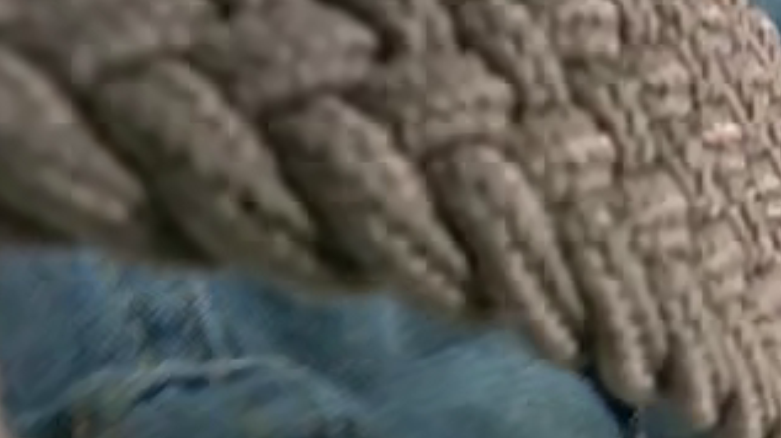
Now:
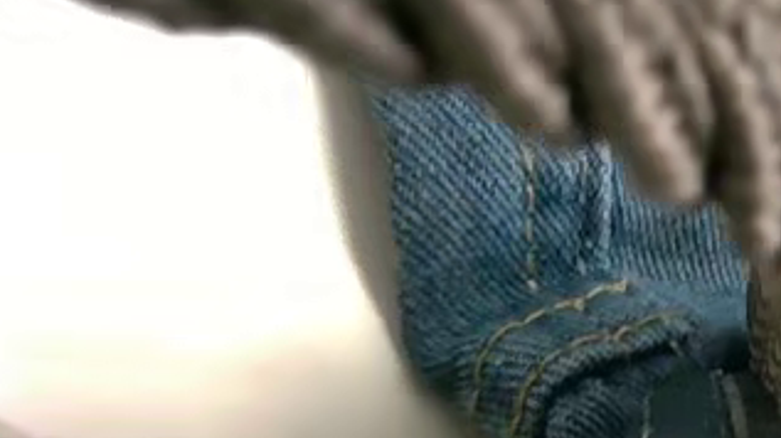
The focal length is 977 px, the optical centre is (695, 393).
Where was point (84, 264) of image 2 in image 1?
out of view
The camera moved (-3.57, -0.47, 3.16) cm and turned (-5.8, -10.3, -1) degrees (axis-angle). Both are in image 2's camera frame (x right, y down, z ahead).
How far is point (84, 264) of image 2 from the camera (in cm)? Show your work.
Match in image 1: out of view, so can't triangulate
Depth by eye ≈ 8.6 cm
